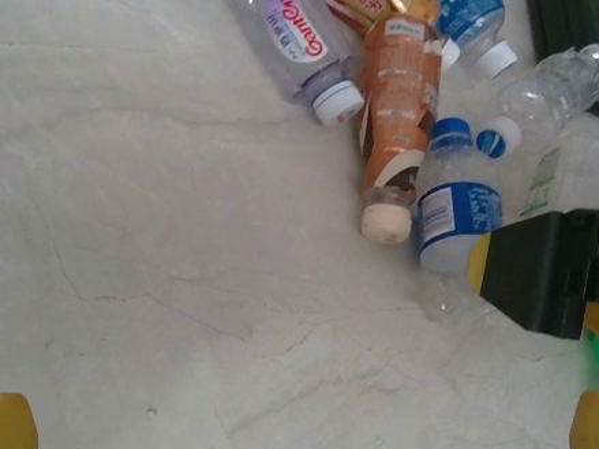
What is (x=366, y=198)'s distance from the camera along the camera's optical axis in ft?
1.190

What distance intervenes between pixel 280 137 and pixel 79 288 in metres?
0.167

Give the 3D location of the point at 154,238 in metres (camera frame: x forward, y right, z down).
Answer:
(0.305, -0.082, 0.008)

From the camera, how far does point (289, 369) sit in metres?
0.311

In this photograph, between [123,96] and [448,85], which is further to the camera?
[448,85]

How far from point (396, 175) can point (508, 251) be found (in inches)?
4.07

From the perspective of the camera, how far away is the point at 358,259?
362 mm

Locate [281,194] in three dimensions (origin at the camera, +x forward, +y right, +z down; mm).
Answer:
(354, -12, -20)

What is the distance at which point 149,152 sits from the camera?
0.324 meters

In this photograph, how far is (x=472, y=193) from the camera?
13.91 inches

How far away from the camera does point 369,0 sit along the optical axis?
0.408m

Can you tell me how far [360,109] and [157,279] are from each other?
0.185 m

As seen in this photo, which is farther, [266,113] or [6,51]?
[266,113]

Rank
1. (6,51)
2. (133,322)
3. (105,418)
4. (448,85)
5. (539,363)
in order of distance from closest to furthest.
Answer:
(105,418)
(133,322)
(6,51)
(539,363)
(448,85)

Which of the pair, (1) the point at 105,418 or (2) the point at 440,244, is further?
(2) the point at 440,244

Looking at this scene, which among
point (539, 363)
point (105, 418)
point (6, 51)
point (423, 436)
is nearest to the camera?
point (105, 418)

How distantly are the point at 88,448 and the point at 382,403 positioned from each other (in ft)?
0.556

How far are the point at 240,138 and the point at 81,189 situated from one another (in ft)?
0.356

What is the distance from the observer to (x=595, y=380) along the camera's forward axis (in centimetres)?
41.9

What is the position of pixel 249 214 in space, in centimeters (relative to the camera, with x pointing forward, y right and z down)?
(33.8, -3.2, -0.6)

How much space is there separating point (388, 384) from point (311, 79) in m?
0.201

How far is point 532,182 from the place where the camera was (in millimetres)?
444

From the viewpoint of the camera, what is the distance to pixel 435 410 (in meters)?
0.344
